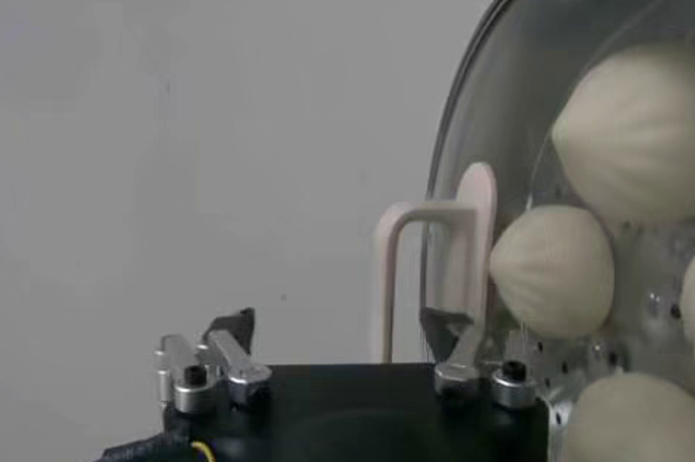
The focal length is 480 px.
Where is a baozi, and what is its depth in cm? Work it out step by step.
Position in the image: (653, 111)
Endpoints: (648, 44), (648, 221)
Size in pixels = 221 - 44 = 177 px
Physical size ≈ 7.3 cm
Distance from the camera = focal length × physical size / size in pixels = 480 × 7.3 / 177 = 19.8 cm
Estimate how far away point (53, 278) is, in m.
0.540
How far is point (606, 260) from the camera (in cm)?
24.5
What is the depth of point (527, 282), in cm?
26.1
